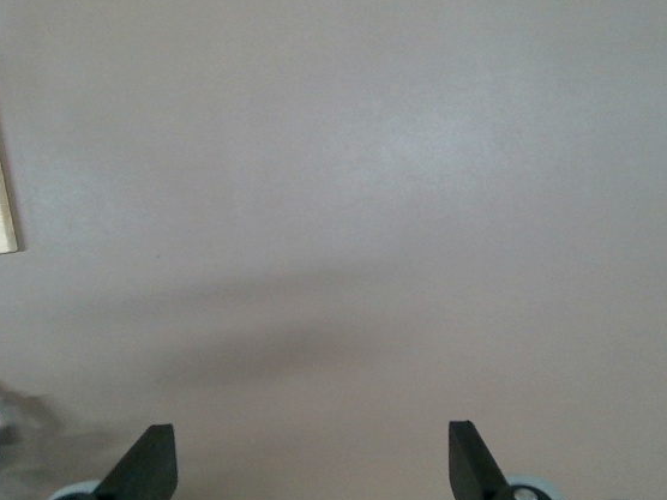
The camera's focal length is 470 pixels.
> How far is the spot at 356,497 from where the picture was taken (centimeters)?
About 63.7 centimeters.
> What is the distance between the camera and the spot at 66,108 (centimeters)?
About 59.5 centimeters.
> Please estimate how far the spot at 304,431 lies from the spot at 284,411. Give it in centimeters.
About 3.8 centimeters.
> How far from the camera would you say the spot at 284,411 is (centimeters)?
About 62.8 centimeters.
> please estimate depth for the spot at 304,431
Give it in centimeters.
About 62.9 centimeters.
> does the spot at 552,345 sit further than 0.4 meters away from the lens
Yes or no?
Yes.
